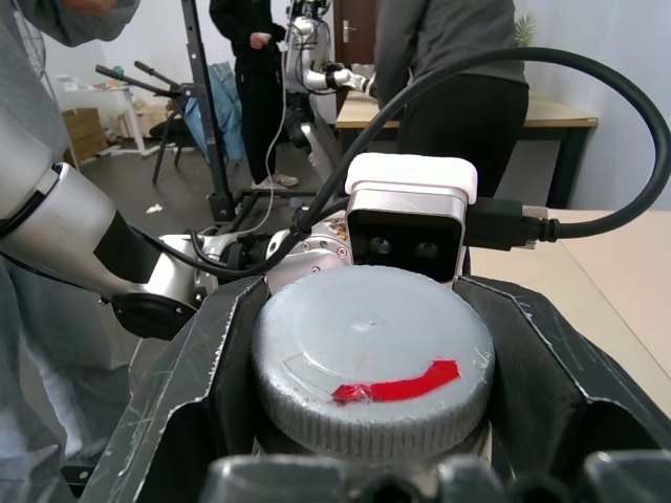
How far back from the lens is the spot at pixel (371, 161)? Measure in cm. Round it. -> 14 cm
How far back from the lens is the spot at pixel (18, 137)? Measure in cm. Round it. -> 24 cm
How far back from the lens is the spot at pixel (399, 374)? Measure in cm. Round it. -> 7 cm
